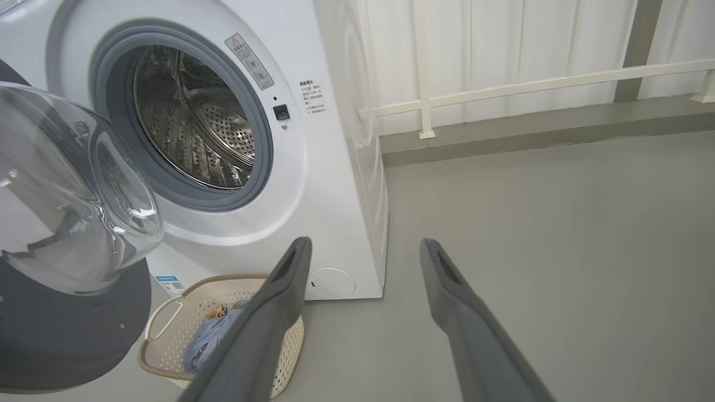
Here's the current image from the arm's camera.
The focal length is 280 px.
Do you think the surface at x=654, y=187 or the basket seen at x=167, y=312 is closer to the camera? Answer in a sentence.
The basket seen at x=167, y=312 is nearer.

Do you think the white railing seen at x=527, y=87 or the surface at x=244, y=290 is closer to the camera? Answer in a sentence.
The surface at x=244, y=290 is nearer.

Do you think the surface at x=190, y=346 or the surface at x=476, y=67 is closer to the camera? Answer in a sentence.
The surface at x=190, y=346 is nearer.

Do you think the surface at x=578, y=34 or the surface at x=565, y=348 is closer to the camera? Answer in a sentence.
The surface at x=565, y=348 is nearer.

